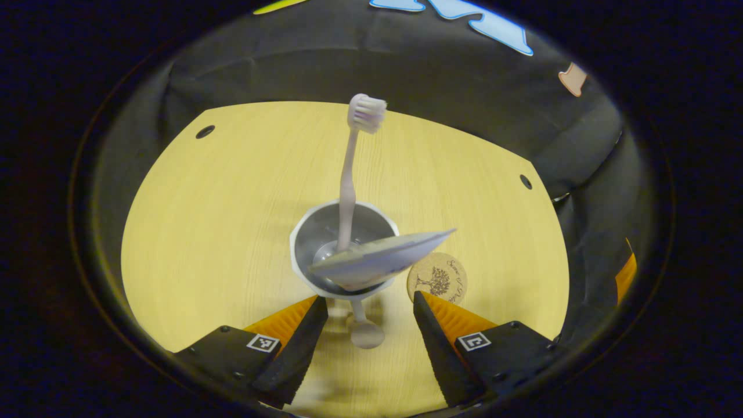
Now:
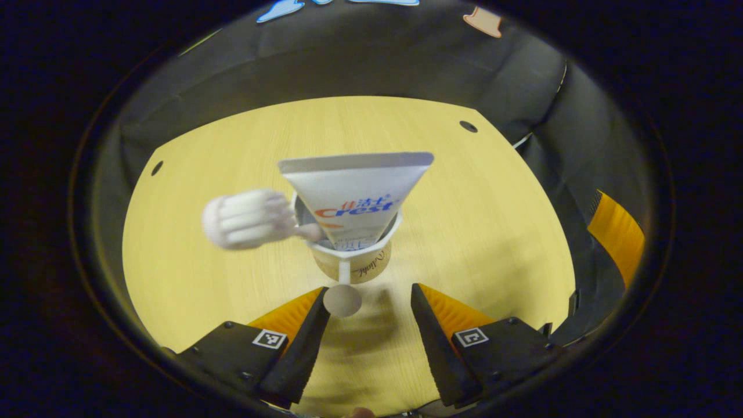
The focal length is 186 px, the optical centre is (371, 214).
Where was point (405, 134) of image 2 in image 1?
[482, 178]
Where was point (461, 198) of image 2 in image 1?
[514, 248]
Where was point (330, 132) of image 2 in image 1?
[423, 158]
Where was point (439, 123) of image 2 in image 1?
[504, 171]
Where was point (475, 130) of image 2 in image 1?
[530, 186]
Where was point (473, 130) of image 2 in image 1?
[529, 186]
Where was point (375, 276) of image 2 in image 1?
hidden
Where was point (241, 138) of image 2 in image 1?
[325, 133]
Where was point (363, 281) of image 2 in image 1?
hidden
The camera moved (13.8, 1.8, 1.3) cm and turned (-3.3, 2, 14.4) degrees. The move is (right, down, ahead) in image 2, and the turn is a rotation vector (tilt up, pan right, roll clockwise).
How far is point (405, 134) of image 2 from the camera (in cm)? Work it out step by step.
Same point in image 1: (482, 178)
Lens distortion: too large to triangulate
Depth by eye ≈ 35.6 cm
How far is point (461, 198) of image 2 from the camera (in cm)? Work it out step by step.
Same point in image 1: (514, 248)
Lens distortion: too large to triangulate
Depth by eye ≈ 29.4 cm
